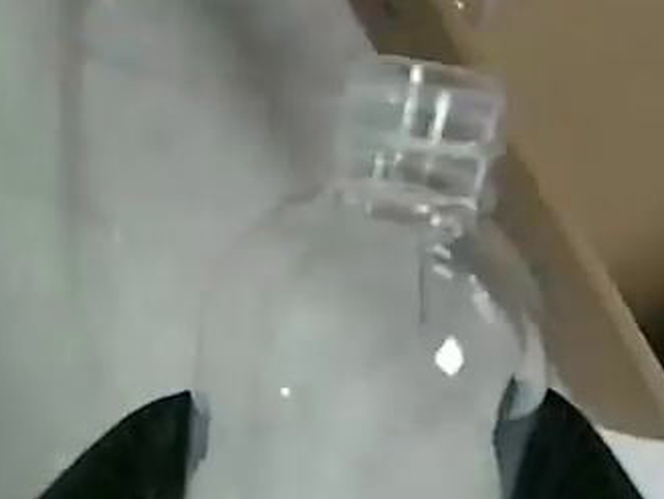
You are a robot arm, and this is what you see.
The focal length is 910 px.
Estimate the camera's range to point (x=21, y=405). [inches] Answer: 8.4 inches
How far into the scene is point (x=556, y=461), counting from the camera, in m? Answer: 0.118 meters
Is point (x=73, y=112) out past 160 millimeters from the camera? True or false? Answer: True
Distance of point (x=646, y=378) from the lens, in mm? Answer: 169 millimeters
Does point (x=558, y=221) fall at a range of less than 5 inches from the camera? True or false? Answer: False
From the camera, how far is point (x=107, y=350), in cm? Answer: 21.8 centimeters
